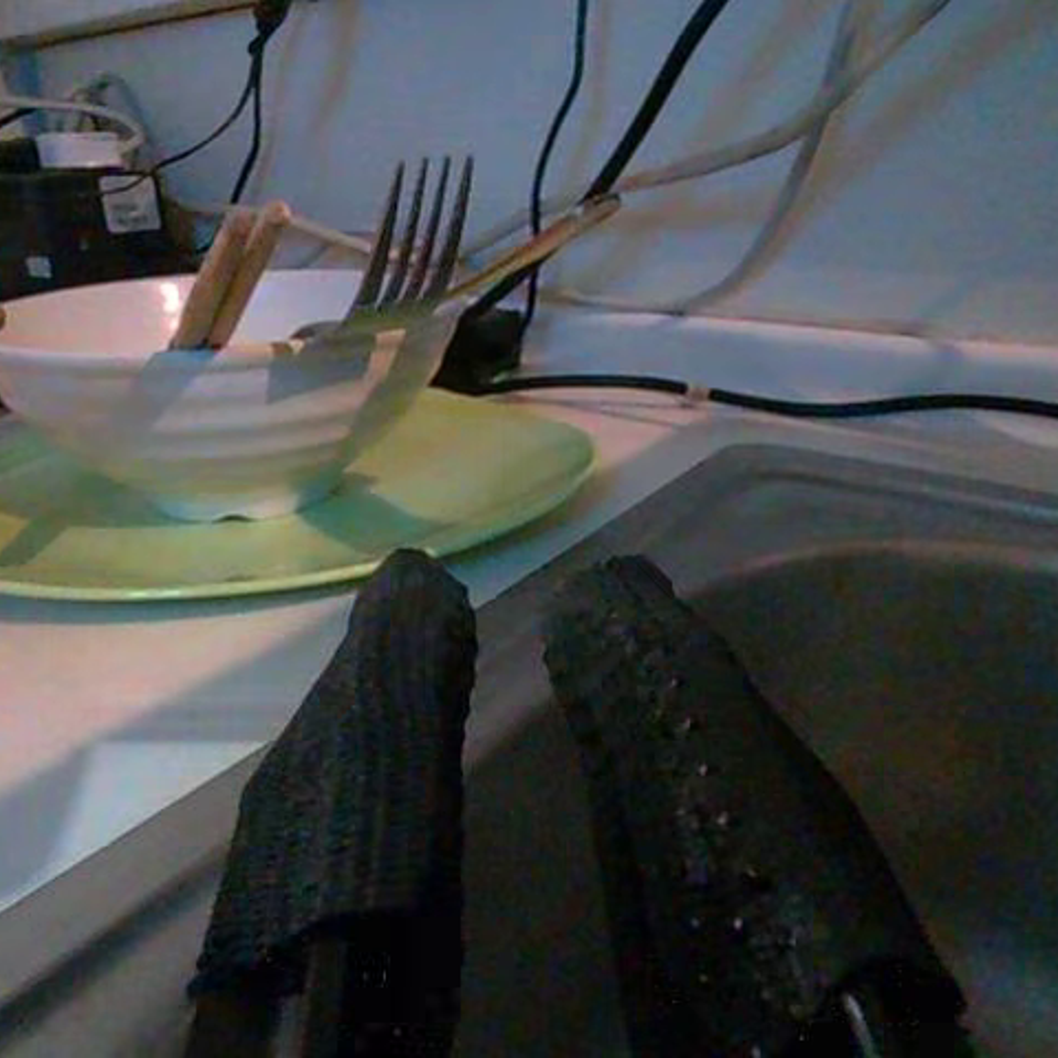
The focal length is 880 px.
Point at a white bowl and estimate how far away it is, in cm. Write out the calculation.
Pixel: (247, 430)
Edge pixels: (10, 407), (422, 387)
Apparent size = √((422 − 10)² + (407 − 387)²) = 412 px
Real size ≈ 11.9 cm
Depth = focal length × real size / apparent size = 880 × 11.9 / 412 = 25.4 cm
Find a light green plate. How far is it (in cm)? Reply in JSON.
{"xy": [23, 523], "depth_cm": 28.3}
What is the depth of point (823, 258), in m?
0.37
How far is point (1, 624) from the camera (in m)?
0.24
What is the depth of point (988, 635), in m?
0.27
